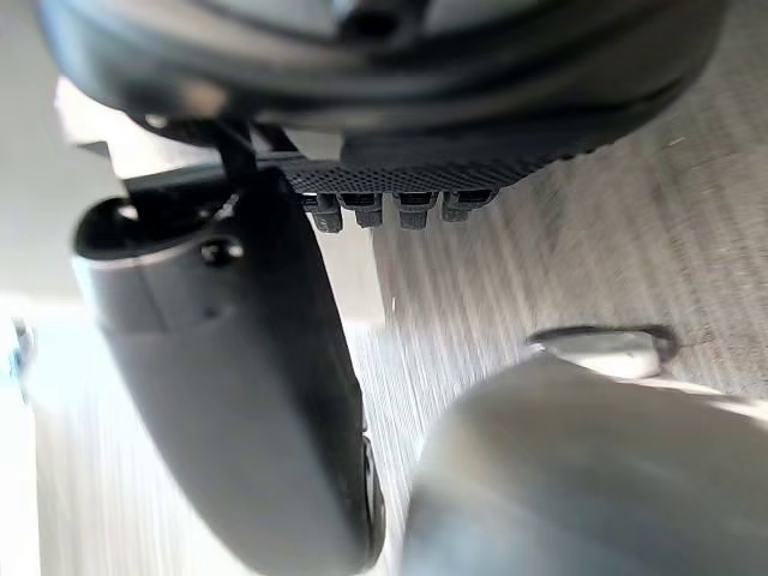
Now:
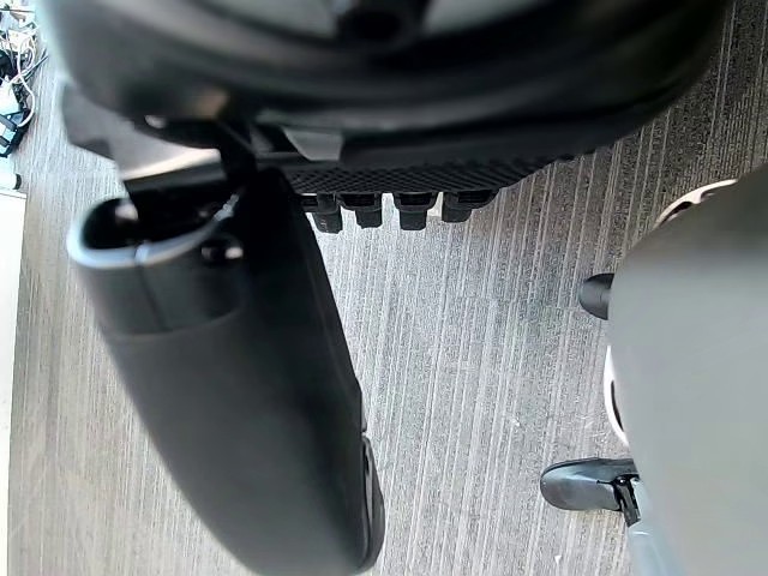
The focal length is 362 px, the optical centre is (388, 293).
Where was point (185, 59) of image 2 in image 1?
on the gripper
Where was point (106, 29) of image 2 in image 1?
on the gripper
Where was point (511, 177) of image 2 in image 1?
on the gripper
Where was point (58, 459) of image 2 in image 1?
out of view
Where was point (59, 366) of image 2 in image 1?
[86, 561]
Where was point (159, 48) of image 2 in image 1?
on the gripper
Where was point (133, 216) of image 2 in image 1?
on the gripper
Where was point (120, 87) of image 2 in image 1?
on the gripper
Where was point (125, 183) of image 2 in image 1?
on the gripper
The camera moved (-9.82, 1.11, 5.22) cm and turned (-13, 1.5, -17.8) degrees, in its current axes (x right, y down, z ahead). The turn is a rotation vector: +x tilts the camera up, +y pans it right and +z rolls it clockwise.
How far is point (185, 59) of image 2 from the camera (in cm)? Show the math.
In image 1: it moves with the camera, so can't triangulate
Depth by eye ≈ 4.2 cm
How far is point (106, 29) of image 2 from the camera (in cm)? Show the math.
In image 1: it moves with the camera, so can't triangulate
Depth by eye ≈ 4.0 cm
